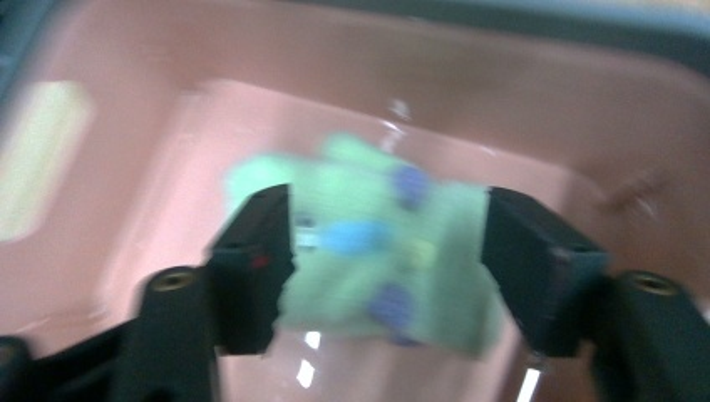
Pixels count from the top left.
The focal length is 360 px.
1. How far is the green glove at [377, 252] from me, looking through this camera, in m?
0.144 m
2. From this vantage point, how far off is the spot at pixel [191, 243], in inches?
8.5 in
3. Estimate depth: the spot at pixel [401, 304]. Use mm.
142 mm
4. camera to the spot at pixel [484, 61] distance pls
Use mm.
119 mm
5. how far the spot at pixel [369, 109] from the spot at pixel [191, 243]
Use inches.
5.1 in
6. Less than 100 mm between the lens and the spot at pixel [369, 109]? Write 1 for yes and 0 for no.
0
